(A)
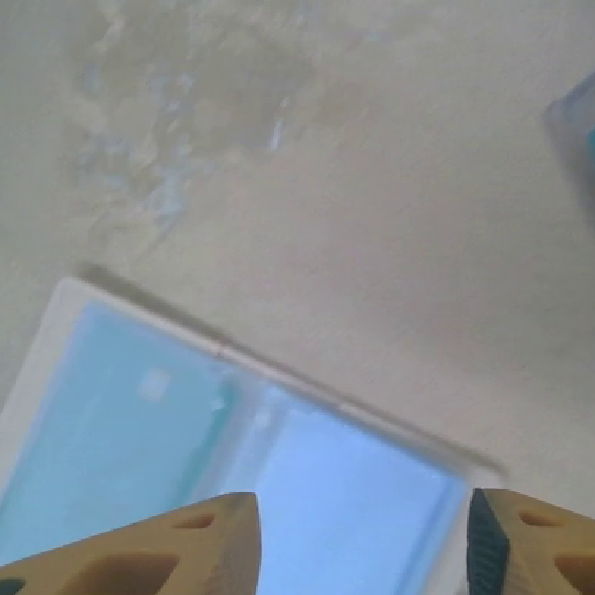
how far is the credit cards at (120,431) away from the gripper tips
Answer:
approx. 13.1 cm
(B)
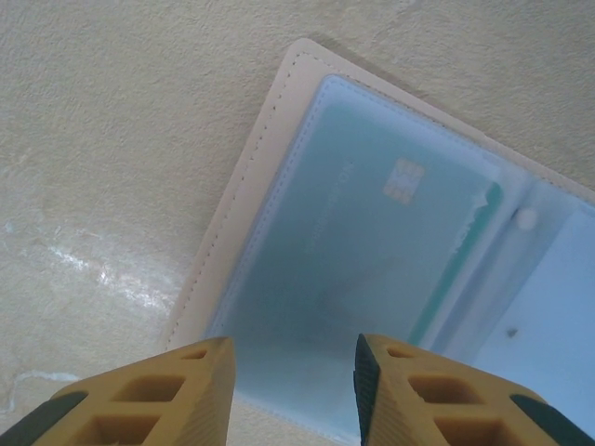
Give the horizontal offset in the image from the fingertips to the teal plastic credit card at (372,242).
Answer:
right 2.0 cm
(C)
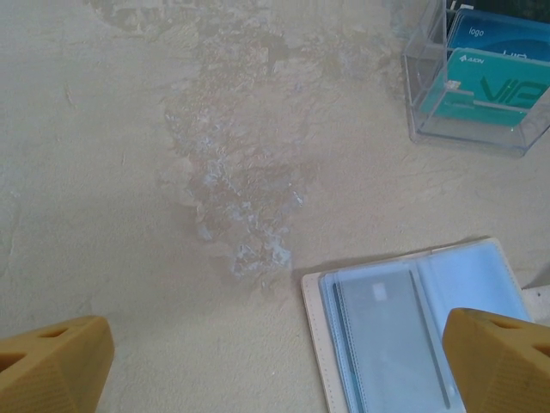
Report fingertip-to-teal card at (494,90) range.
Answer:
approx. 27.6 cm
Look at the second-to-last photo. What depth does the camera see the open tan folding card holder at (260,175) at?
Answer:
approx. 10.7 cm
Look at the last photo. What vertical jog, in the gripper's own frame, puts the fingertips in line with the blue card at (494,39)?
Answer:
up 7.4 cm
